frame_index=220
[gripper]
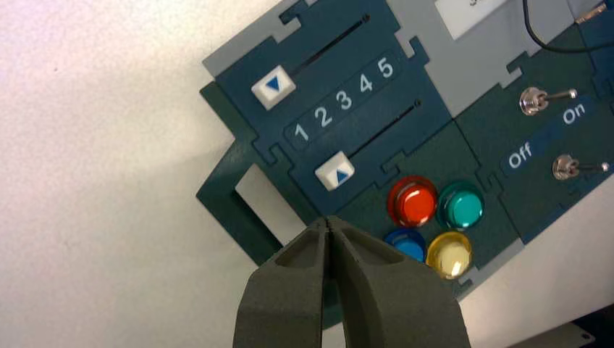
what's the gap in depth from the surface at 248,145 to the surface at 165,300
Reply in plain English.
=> Roughly 98 mm.
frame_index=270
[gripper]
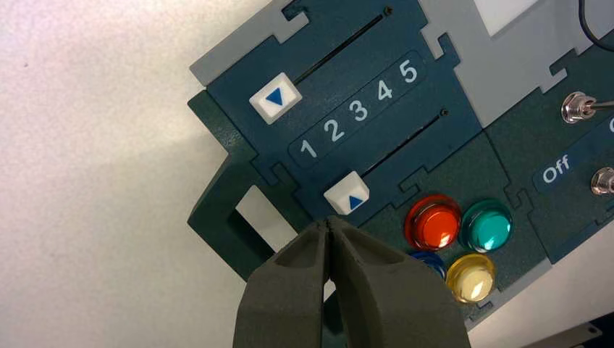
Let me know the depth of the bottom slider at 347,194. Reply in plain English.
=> 146 mm or so.
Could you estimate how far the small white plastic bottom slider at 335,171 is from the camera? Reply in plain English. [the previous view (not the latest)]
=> Its depth is about 166 mm.
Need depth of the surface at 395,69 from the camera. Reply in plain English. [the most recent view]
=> It's roughly 146 mm from the lens.
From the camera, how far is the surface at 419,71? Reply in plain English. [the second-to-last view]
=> Estimated at 180 mm.
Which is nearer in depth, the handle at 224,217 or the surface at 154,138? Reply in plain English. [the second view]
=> The handle at 224,217 is nearer.
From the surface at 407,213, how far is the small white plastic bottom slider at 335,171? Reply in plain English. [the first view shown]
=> Looks like 54 mm.
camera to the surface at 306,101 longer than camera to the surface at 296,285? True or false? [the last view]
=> True
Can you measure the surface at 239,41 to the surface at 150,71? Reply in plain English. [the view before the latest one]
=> 110 mm or so.
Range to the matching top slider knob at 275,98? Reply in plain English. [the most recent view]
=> Close to 125 mm.
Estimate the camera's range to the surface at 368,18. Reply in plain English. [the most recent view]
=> Maybe 138 mm.
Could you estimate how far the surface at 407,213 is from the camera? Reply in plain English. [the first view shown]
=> 185 mm, roughly.
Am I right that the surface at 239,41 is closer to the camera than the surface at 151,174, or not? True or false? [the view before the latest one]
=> True
